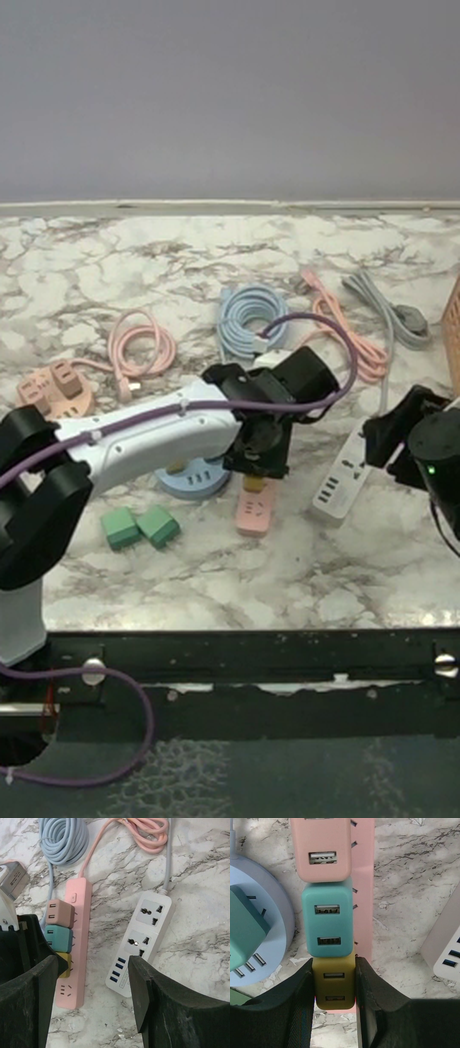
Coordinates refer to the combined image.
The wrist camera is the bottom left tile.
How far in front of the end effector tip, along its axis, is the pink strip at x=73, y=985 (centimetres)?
Approx. 7.5 centimetres.
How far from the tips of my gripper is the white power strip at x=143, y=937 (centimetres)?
Approx. 16.8 centimetres.
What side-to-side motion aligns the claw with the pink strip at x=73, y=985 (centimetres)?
4.1 centimetres left.
